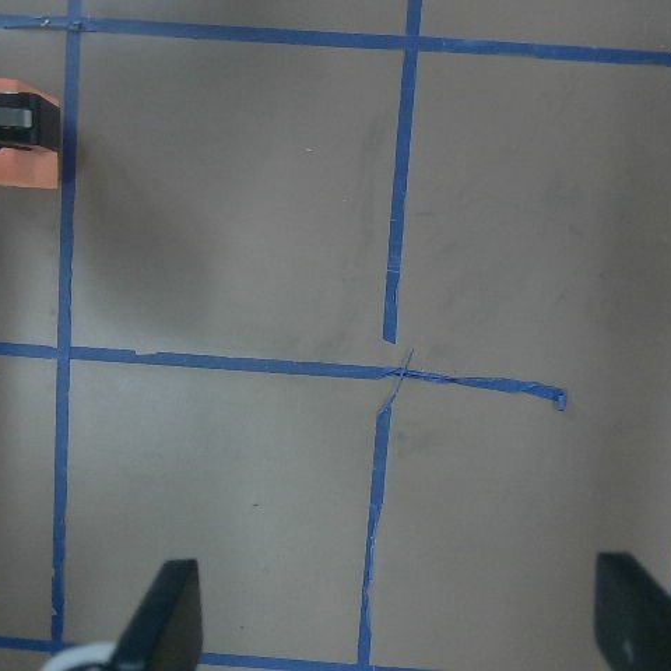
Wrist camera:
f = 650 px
Give me the fingertip distance to the orange block.
Answer:
Approx. 380 mm.
